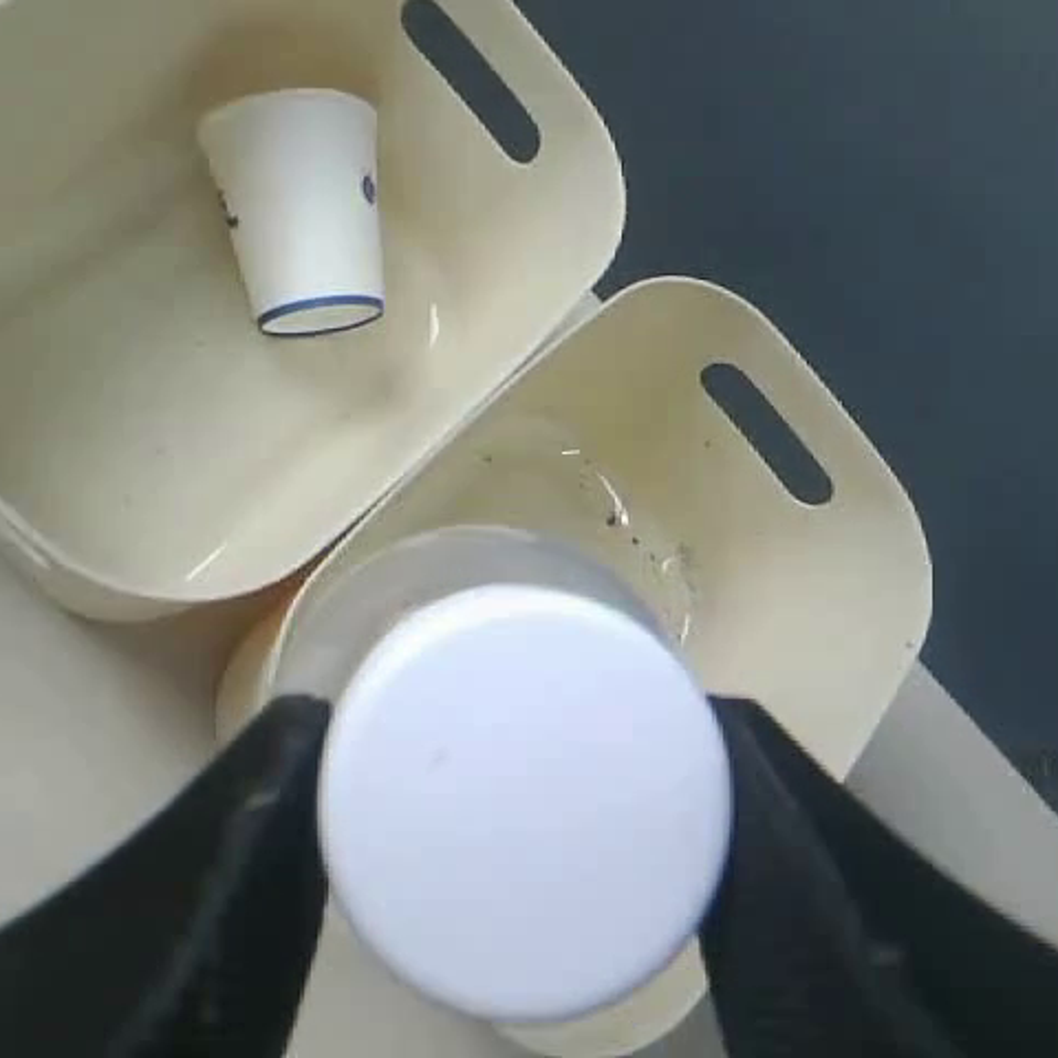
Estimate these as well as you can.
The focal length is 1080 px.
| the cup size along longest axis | 0.097 metres |
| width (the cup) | 0.062 metres |
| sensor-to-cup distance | 0.433 metres |
